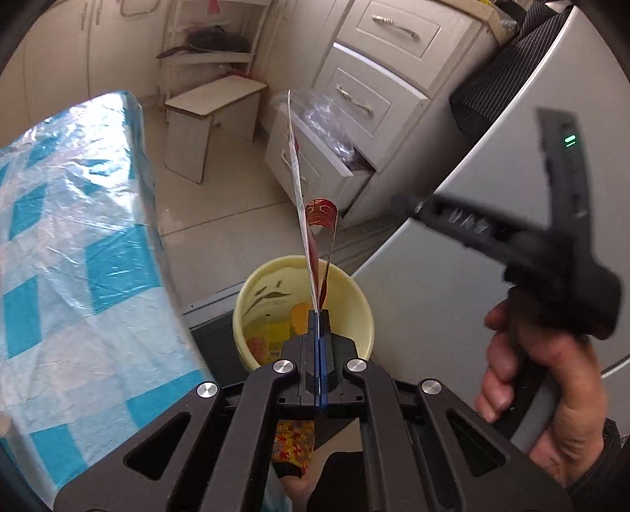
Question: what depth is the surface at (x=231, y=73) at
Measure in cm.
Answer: ~72.7 centimeters

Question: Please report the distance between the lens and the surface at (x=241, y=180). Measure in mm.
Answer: ~775 millimeters

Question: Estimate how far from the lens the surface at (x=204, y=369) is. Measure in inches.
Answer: ~4.7 inches

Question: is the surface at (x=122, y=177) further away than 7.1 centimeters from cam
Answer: yep

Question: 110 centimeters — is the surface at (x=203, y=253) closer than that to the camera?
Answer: yep

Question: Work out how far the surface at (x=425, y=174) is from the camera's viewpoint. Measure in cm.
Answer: ~67.2 centimeters

